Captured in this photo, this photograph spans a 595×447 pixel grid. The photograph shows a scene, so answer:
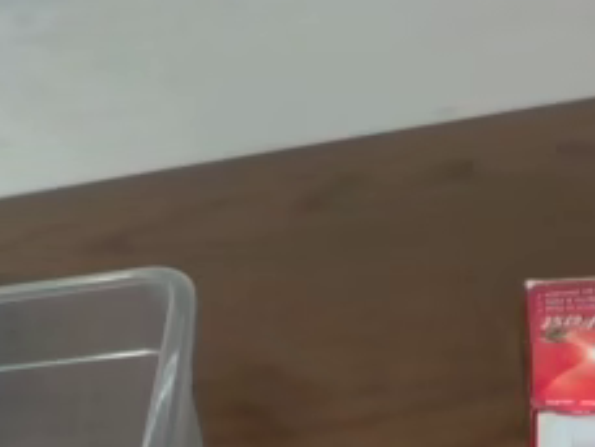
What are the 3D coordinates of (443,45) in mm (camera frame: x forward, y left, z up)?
(600, -98, 122)

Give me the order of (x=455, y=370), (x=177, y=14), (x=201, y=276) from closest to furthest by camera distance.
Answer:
(x=455, y=370)
(x=201, y=276)
(x=177, y=14)

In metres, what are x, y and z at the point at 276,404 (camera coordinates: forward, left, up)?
(0.378, 0.010, -0.082)

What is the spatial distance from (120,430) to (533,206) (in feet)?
0.935

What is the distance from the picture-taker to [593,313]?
339 millimetres

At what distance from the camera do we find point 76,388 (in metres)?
0.309

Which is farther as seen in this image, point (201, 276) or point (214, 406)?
point (201, 276)

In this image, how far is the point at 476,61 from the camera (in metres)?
0.606

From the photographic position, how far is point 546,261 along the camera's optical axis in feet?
1.469

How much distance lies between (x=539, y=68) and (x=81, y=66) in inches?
12.59

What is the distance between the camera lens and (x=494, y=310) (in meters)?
0.417

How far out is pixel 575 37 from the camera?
1.983ft

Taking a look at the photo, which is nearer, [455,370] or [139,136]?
[455,370]

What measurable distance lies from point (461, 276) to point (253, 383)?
0.127m

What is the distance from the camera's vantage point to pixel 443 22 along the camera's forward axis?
1.943 feet

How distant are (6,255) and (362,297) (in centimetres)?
25.0

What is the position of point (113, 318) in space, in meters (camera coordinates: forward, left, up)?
(0.294, 0.066, -0.034)

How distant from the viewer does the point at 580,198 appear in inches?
19.66

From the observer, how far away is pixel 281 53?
593mm

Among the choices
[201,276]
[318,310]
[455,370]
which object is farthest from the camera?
[201,276]

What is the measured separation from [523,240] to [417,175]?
108 millimetres

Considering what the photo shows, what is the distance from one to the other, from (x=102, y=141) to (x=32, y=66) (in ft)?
0.238

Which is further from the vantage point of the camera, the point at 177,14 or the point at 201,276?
the point at 177,14
